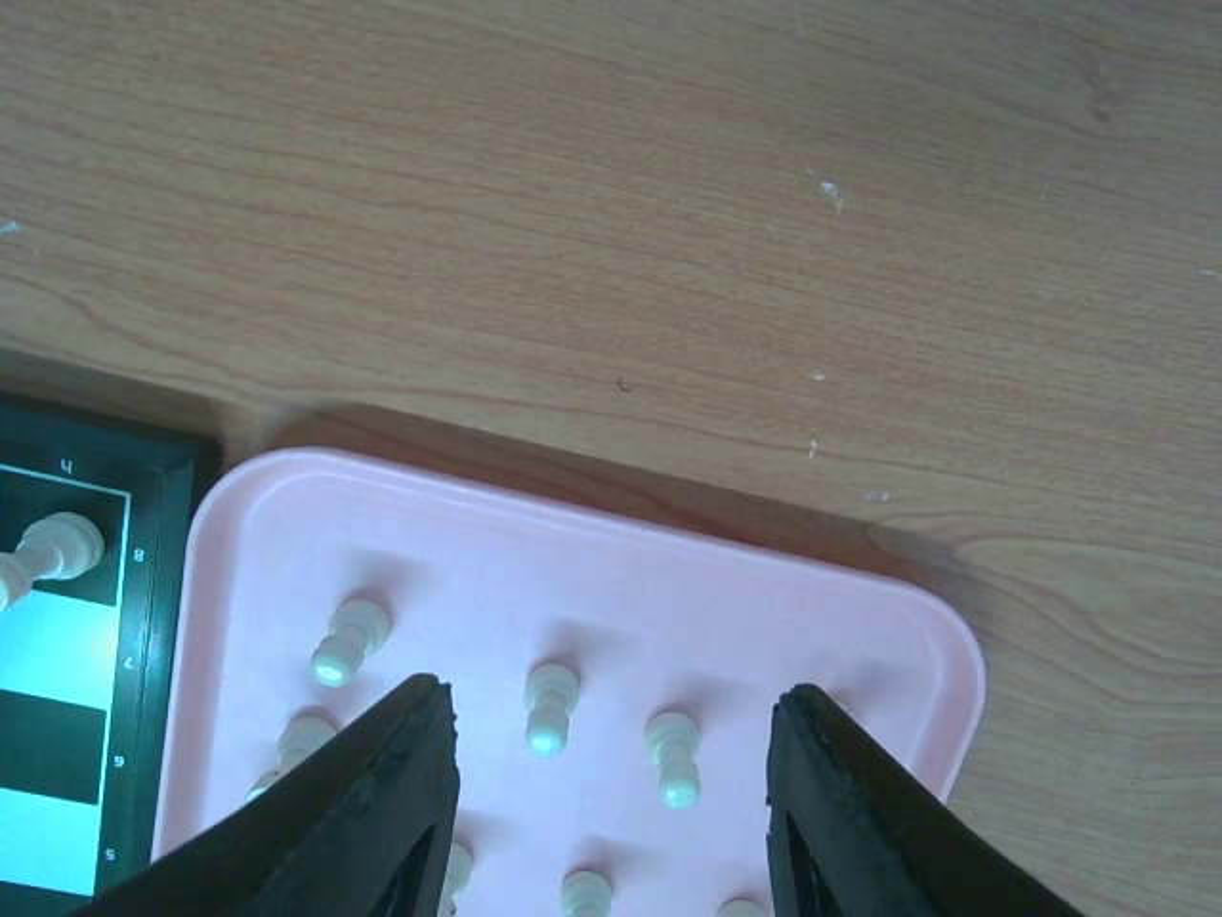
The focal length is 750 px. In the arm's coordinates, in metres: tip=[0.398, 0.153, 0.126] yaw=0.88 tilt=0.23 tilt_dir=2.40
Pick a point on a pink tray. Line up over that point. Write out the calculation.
Pink tray: at (499, 581)
Going straight down, the gripper lands at: (617, 491)
Offset right in the image ≈ -0.033 m
Offset up in the image ≈ -0.026 m
Image right, in the arm's axes = (cos(yaw), sin(yaw)) = (cos(0.88), sin(0.88)) = (0.637, 0.771)
Image up, in the arm's axes = (-sin(yaw), cos(yaw)) = (-0.771, 0.637)
Move = offset right × image right + offset up × image up = -0.033 × (0.637, 0.771) + (-0.026) × (-0.771, 0.637) = (-0.001, -0.042) m
Target = tip + move = (0.398, 0.153) + (-0.001, -0.042) = (0.397, 0.111) m
Distance to move = √((-0.001)² + (-0.042)²) = 0.042 m
Lined up to begin with (within 0.02 m)? 0.042 ≥ 0.02, so no
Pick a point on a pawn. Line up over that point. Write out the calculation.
Pawn: at (62, 545)
Going straight down, the gripper lands at: (617, 491)
Offset right in the image ≈ -0.136 m
Offset up in the image ≈ -0.008 m
Image right, in the arm's axes = (cos(yaw), sin(yaw)) = (cos(0.88), sin(0.88)) = (0.637, 0.771)
Image up, in the arm's axes = (-sin(yaw), cos(yaw)) = (-0.771, 0.637)
Move = offset right × image right + offset up × image up = -0.136 × (0.637, 0.771) + (-0.008) × (-0.771, 0.637) = (-0.080, -0.110) m
Target = tip + move = (0.398, 0.153) + (-0.080, -0.110) = (0.318, 0.043) m
Distance to move = √((-0.080)² + (-0.110)²) = 0.136 m
Lined up to begin with (within 0.02 m)? 0.136 ≥ 0.02, so no
